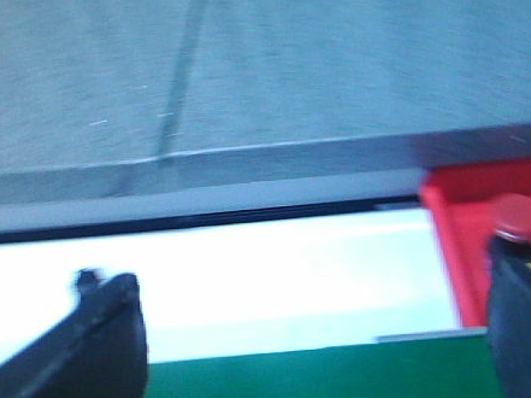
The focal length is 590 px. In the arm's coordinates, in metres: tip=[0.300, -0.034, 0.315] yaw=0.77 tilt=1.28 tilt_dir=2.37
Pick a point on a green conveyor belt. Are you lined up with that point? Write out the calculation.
Green conveyor belt: pixel (313, 392)
Where the gripper would land if lowered straight down: below the image
Gap right in the image: about -0.027 m
Gap up in the image: about 0.114 m
Image right, in the arm's axes = (cos(yaw), sin(yaw)) = (cos(0.77), sin(0.77)) = (0.718, 0.696)
Image up, in the arm's axes = (-sin(yaw), cos(yaw)) = (-0.696, 0.718)
Move = gap right * image right + gap up * image up = -0.027 * (0.718, 0.696) + 0.114 * (-0.696, 0.718) = (-0.099, 0.063) m
New position = tip + move = (0.300, -0.034) + (-0.099, 0.063) = (0.201, 0.029) m
Length of the move = sqrt((-0.099)^2 + 0.063^2) = 0.117 m
Lined up (within 0.02 m)? 0.117 >= 0.02, so no
